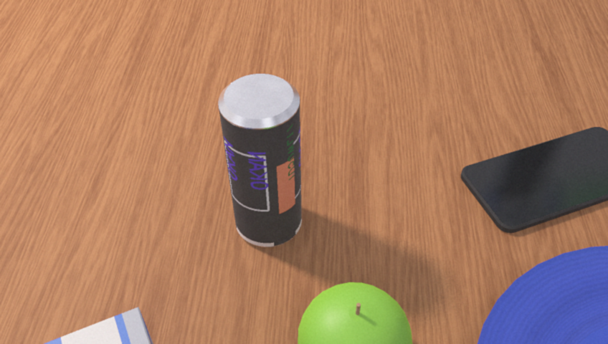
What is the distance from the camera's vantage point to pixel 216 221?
493mm

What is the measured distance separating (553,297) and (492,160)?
0.453ft

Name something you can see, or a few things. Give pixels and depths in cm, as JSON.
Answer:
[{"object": "phone", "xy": [542, 180], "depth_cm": 51.0}]

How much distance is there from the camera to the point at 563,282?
437 mm

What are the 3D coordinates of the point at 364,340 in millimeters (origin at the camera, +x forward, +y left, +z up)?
(353, -35, -97)

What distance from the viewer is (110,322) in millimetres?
354

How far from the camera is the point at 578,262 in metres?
0.447

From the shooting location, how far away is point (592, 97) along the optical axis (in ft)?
1.946

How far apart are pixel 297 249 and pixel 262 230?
0.119ft

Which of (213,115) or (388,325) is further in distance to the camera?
(213,115)

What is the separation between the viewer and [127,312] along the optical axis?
35.8cm

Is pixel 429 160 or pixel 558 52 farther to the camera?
pixel 558 52

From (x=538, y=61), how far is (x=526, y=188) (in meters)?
0.192

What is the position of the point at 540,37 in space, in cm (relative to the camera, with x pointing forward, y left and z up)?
(66.1, -25.7, 14.6)

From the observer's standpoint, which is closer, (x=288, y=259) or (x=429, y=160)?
(x=288, y=259)

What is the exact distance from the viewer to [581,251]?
1.482ft

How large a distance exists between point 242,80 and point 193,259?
150 millimetres

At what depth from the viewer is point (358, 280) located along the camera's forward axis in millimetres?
454
